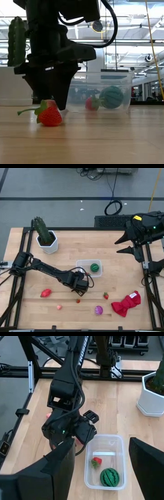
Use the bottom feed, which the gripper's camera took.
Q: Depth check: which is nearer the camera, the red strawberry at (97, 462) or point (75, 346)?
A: That's point (75, 346).
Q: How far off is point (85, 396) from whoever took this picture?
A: Roughly 71.6 centimetres.
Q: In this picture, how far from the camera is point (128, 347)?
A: Approximately 219.1 centimetres.
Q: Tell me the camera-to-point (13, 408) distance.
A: About 178.8 centimetres.
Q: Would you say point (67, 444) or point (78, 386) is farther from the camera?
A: Point (78, 386).
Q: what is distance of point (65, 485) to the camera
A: Point (65, 485) sits about 7.9 centimetres away.
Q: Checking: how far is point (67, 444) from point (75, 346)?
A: 33.0 centimetres or so.
